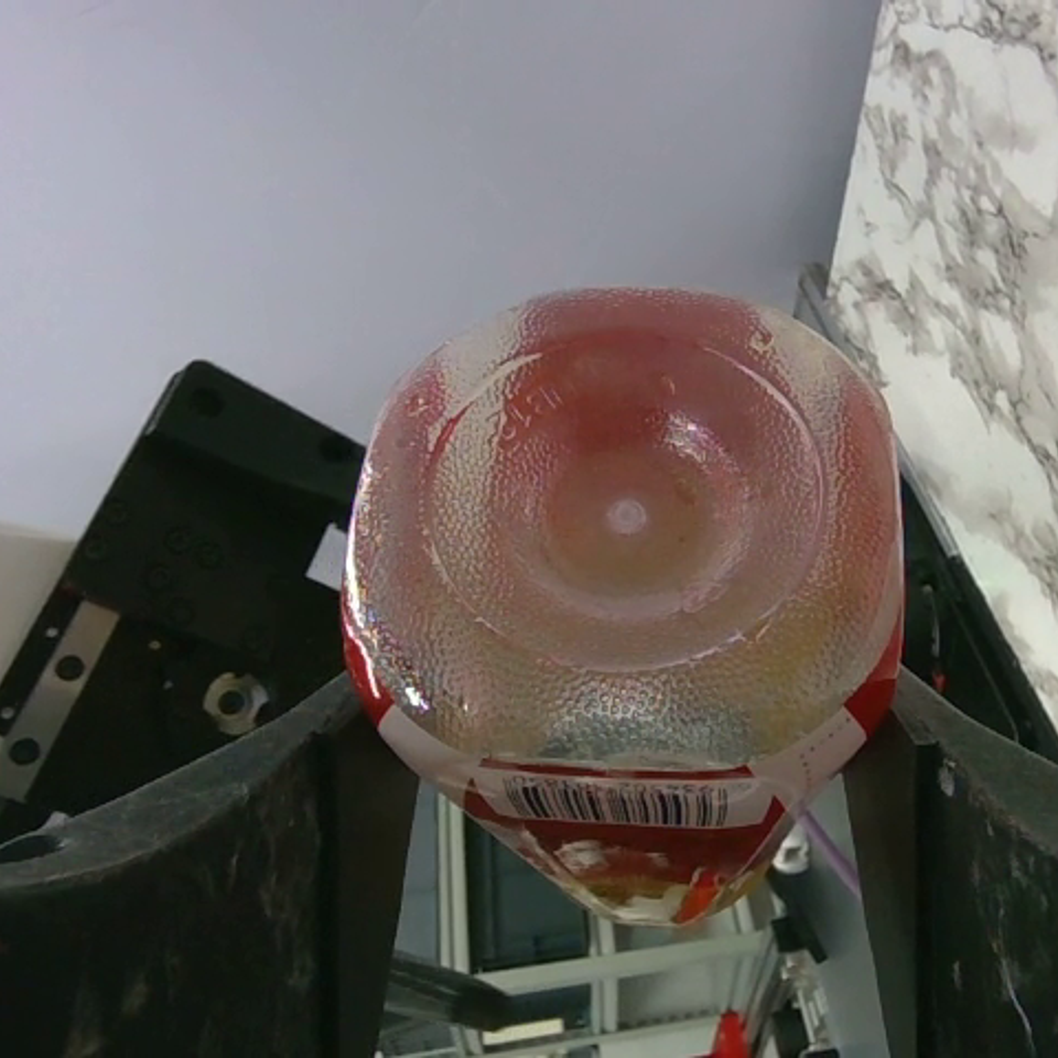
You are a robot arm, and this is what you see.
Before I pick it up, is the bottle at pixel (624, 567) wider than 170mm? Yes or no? no
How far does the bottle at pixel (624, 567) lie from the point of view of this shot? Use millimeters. 108mm
